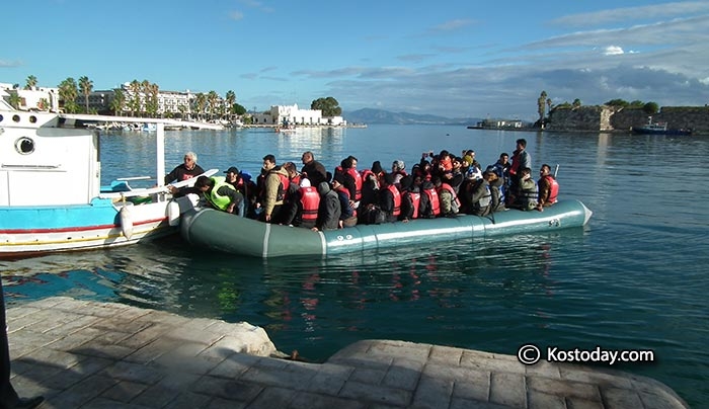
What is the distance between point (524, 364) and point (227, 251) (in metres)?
6.15

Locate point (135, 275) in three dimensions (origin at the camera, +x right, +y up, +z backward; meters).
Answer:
(-3.59, -1.17, -8.02)

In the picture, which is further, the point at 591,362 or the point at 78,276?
the point at 78,276

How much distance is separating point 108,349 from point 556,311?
217 inches

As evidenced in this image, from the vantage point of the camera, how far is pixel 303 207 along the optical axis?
909 cm

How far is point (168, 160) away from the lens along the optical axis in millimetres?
32000

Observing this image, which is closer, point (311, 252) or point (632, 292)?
point (632, 292)

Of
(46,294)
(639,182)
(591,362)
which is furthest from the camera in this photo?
(639,182)

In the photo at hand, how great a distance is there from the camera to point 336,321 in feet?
20.6

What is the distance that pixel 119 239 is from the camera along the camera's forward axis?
9289 mm

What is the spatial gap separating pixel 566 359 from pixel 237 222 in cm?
613

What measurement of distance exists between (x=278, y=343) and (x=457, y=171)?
6.78 m

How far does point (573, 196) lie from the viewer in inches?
684

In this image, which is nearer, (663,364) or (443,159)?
(663,364)

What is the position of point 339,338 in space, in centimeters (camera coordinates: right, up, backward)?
(-17, -157, -575)

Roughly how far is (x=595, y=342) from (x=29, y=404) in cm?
558

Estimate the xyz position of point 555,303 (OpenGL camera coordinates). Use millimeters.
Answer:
(2886, -1417, -7035)

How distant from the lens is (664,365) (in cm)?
522

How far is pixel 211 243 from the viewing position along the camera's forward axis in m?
8.82

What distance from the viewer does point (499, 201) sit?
35.9 ft

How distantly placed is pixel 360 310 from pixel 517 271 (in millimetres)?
3310

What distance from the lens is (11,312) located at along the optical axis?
491cm

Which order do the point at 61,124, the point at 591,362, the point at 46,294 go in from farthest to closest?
the point at 61,124
the point at 46,294
the point at 591,362
